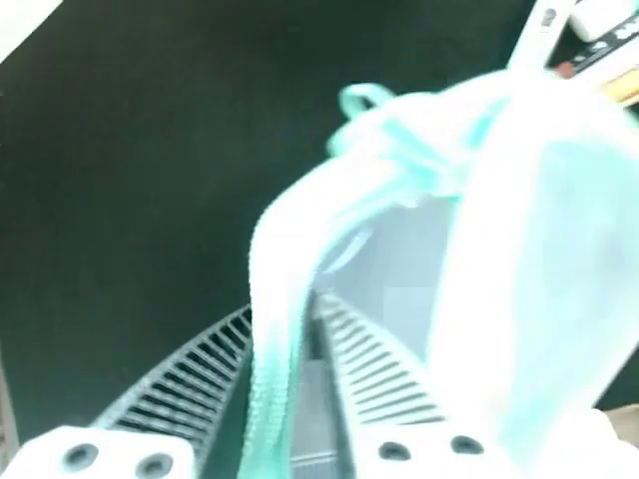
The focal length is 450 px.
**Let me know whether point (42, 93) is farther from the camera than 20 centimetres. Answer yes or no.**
Yes.

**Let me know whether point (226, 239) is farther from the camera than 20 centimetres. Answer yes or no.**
Yes.

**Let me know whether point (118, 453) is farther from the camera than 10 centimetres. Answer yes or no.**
No.

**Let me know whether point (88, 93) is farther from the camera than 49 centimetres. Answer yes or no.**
No.

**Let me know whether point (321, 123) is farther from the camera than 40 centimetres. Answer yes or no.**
No.

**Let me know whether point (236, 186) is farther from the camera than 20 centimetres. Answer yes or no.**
Yes.

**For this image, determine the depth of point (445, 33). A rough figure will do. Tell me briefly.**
Close to 22 centimetres.

